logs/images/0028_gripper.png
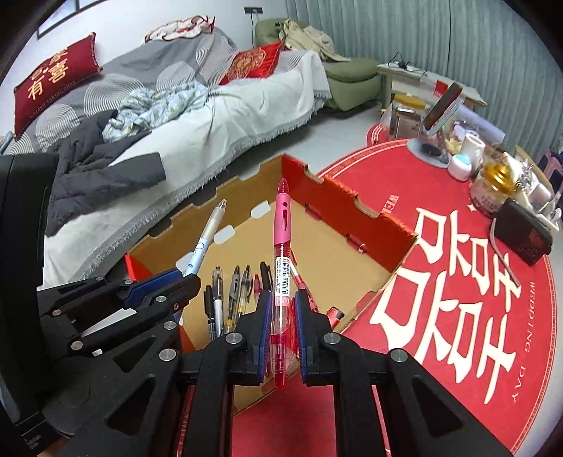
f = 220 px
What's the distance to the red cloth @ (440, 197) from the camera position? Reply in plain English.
I'd estimate 36.4 centimetres.
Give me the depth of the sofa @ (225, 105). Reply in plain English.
Roughly 82.1 centimetres.
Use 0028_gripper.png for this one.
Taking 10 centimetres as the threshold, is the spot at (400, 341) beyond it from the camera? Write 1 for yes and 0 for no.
1
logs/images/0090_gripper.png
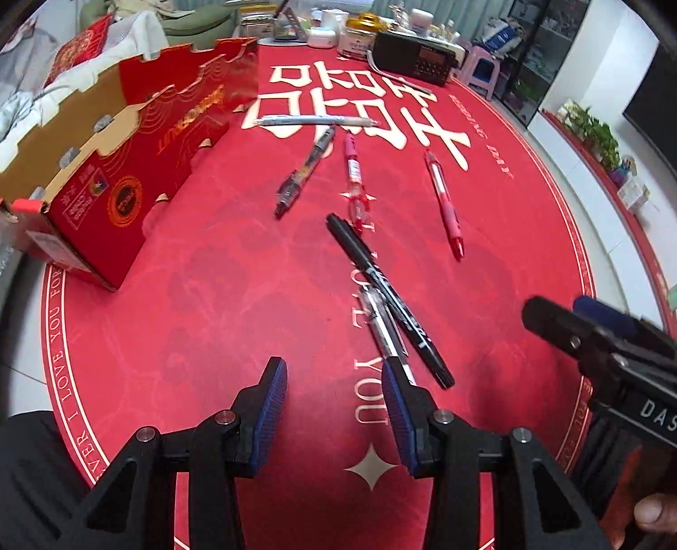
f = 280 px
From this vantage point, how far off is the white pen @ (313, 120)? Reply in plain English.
I'd estimate 26.5 centimetres.
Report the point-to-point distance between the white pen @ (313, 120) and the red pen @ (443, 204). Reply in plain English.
That's roughly 16.4 centimetres.
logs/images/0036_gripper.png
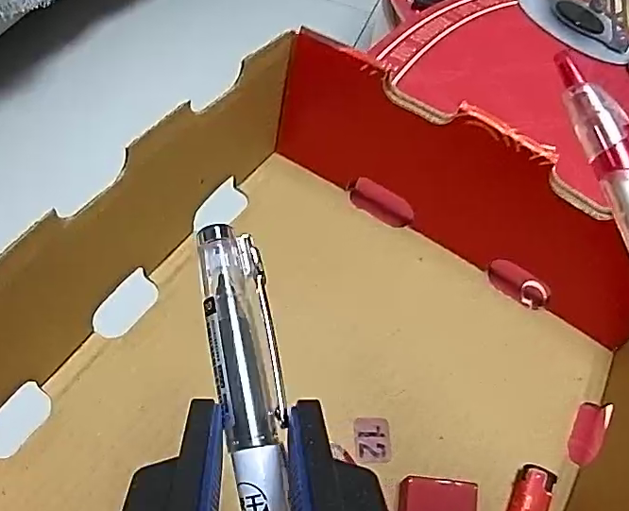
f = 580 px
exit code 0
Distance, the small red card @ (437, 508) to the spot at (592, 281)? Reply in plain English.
Around 14.6 centimetres.
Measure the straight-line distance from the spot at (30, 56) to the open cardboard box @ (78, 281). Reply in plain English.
roughly 103.2 centimetres
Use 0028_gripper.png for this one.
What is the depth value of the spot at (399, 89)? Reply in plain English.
About 101.4 centimetres from the camera.
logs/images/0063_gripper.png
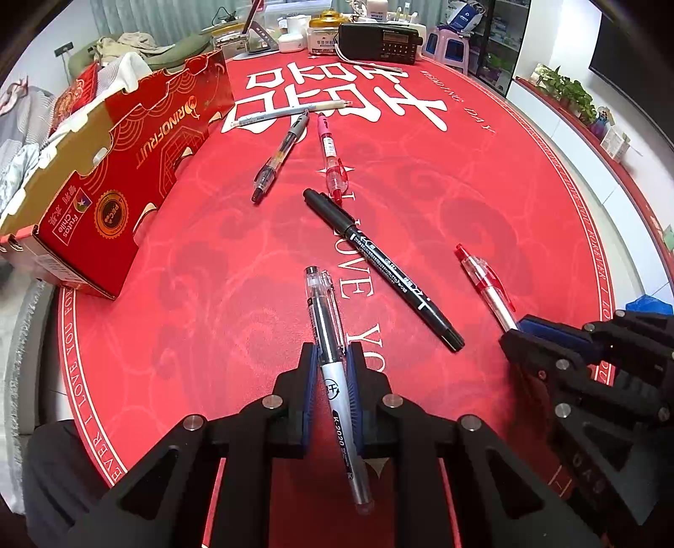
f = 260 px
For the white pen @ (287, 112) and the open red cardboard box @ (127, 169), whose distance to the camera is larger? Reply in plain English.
The white pen sits farther back.
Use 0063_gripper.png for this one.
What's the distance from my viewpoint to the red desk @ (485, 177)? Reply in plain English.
It's about 19.2 centimetres away.
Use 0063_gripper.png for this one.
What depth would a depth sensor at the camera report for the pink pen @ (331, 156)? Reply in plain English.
I'd say 18.5 centimetres.
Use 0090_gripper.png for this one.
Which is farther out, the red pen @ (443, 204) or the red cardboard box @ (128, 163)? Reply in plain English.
It's the red pen.
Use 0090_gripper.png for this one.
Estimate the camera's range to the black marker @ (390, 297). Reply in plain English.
Its depth is about 16.7 centimetres.
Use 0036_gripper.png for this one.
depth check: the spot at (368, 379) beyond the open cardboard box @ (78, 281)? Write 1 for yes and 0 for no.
1
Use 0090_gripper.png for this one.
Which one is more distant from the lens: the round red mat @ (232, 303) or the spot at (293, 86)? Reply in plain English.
The spot at (293, 86) is deeper.
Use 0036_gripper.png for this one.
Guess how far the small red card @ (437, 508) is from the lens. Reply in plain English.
It's roughly 22.6 centimetres from the lens.
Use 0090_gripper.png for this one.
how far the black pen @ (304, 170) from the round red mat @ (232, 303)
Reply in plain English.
Best guess: 12.5 centimetres.
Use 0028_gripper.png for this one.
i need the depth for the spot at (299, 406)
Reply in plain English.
Roughly 19.5 centimetres.
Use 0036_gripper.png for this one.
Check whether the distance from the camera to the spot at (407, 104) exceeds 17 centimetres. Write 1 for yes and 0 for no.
1
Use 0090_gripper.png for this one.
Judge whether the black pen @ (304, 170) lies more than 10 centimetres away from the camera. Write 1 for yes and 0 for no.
1
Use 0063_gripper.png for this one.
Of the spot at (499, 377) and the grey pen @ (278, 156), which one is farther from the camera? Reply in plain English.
The grey pen @ (278, 156), I'd say.
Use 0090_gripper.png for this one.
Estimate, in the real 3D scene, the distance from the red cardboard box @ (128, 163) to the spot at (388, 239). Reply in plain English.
About 19.0 centimetres, straight-line.
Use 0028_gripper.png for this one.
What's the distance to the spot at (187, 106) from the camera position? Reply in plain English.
About 79.8 centimetres.
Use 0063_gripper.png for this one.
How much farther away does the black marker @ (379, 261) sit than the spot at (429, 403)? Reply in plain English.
About 2.8 centimetres further away.
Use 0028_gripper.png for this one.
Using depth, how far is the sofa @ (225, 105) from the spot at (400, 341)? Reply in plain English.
103.4 centimetres
